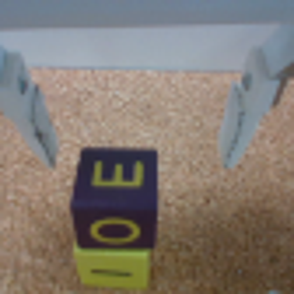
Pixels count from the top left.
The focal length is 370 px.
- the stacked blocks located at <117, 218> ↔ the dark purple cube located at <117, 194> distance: 0.010m.
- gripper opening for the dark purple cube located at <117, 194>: 0.034m.
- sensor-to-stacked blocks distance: 0.151m.
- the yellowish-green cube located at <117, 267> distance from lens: 0.177m.
